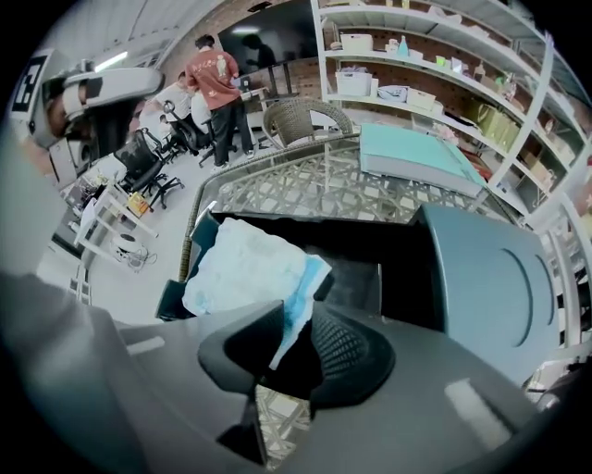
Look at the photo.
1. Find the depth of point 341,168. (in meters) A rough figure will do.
0.25 m
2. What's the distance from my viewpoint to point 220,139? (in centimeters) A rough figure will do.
130 cm
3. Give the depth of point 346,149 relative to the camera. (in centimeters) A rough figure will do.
28 cm
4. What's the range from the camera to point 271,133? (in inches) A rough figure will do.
25 in
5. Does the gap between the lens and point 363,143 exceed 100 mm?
yes
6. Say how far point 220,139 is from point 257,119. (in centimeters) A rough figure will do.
130 cm
